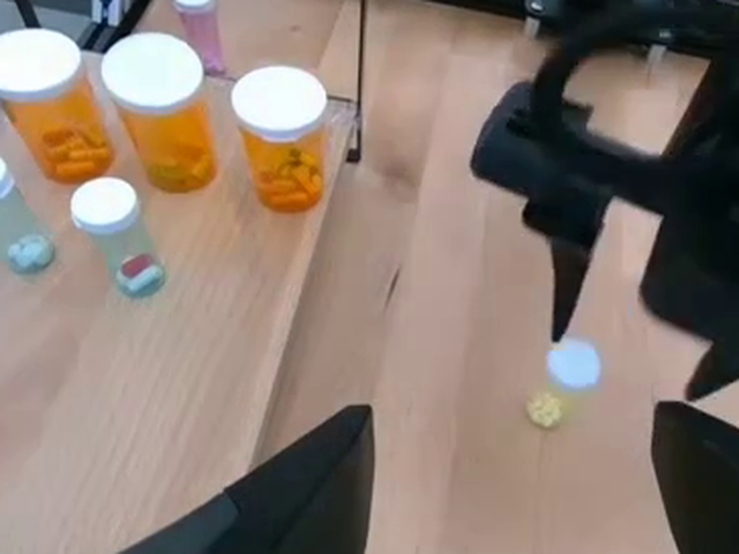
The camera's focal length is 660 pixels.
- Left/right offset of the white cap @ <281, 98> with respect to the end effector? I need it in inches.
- 4 inches to the left or so.
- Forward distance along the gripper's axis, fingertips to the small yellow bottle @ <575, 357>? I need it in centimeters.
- 20 centimeters from the fingertips.
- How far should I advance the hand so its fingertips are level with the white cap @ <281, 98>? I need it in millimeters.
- The white cap @ <281, 98> is 243 millimeters ahead.
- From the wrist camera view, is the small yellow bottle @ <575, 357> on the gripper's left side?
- nope
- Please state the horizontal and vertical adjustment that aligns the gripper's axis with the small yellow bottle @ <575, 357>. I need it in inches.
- Go 2 inches to the right and 3 inches down.
